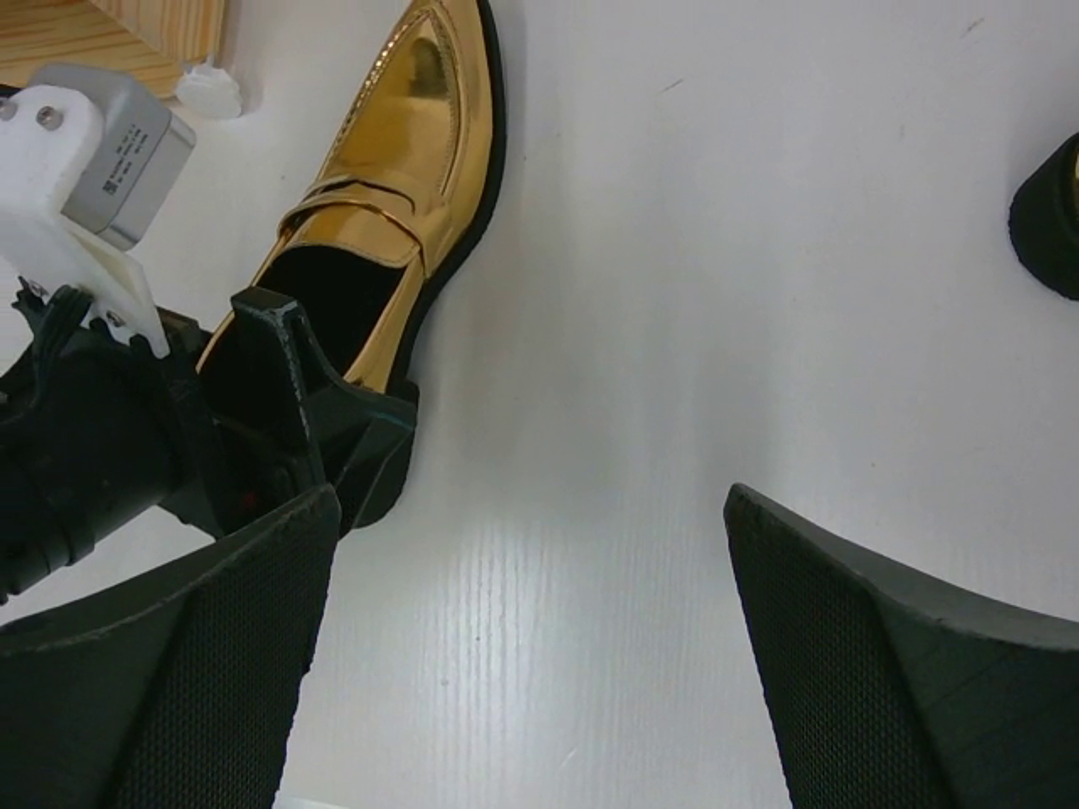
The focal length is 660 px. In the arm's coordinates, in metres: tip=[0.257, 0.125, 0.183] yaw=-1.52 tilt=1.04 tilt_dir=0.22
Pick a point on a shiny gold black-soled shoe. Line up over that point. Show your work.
Shiny gold black-soled shoe: at (398, 203)
Spot straight below the gripper: (632, 503)
Gap right in the image ≈ -0.092 m
Gap up in the image ≈ 0.133 m
Image right, in the arm's axes = (cos(yaw), sin(yaw)) = (cos(-1.52), sin(-1.52)) = (0.051, -0.999)
Image up, in the arm's axes = (-sin(yaw), cos(yaw)) = (0.999, 0.051)
Move = gap right × image right + gap up × image up = -0.092 × (0.051, -0.999) + 0.133 × (0.999, 0.051) = (0.128, 0.099) m
New position = tip + move = (0.257, 0.125) + (0.128, 0.099) = (0.385, 0.224) m
Length of the move = √(0.128² + 0.099²) = 0.162 m
Already lined up (within 0.02 m)? 0.162 ≥ 0.02, so no
